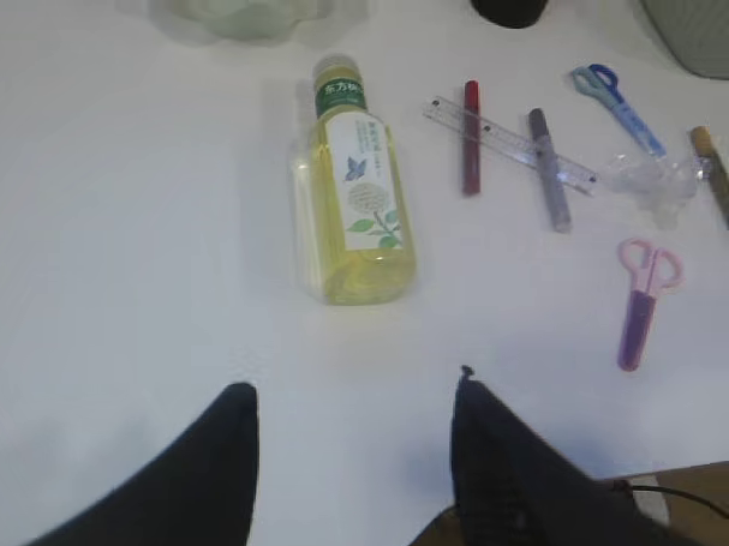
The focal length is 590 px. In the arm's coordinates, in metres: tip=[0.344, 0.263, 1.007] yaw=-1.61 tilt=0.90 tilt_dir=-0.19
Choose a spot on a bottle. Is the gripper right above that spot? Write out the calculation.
Bottle: pixel (366, 263)
Where the gripper would land: (266, 538)
Offset right in the image ≈ 0.048 m
Offset up in the image ≈ 0.154 m
Image right, in the arm's axes = (cos(yaw), sin(yaw)) = (cos(-1.61), sin(-1.61)) = (-0.039, -0.999)
Image up, in the arm's axes = (-sin(yaw), cos(yaw)) = (0.999, -0.039)
Move = offset right × image right + offset up × image up = 0.048 × (-0.039, -0.999) + 0.154 × (0.999, -0.039) = (0.152, -0.054) m
Target = tip + move = (0.344, 0.263) + (0.152, -0.054) = (0.496, 0.209) m
Distance to move = √(0.152² + (-0.054)²) = 0.161 m
Lined up (within 0.02 m)? 0.161 ≥ 0.02, so no
